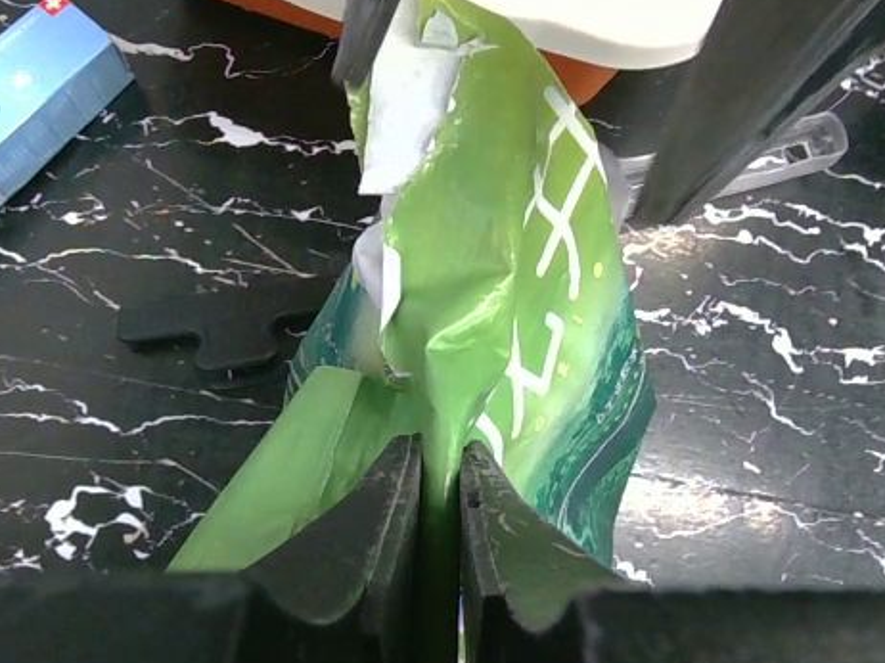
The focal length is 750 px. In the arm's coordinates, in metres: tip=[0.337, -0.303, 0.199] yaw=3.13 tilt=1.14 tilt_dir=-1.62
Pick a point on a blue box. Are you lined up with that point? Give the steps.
Blue box: at (37, 85)
Where the gripper would land if lowered straight down: (437, 458)
Error right in the image ≈ -0.165 m
Error up in the image ≈ 0.177 m
Image right, in the arm's axes = (cos(yaw), sin(yaw)) = (cos(3.13), sin(3.13)) = (-1.000, 0.012)
Image up, in the arm's axes = (-sin(yaw), cos(yaw)) = (-0.012, -1.000)
Move = error right * image right + error up * image up = -0.165 * (-1.000, 0.012) + 0.177 * (-0.012, -1.000) = (0.163, -0.179) m
New position = tip + move = (0.337, -0.303) + (0.163, -0.179) = (0.500, -0.482) m
Length of the move = sqrt(0.163^2 + (-0.179)^2) = 0.242 m
Lined up (within 0.02 m)? 0.242 >= 0.02, so no
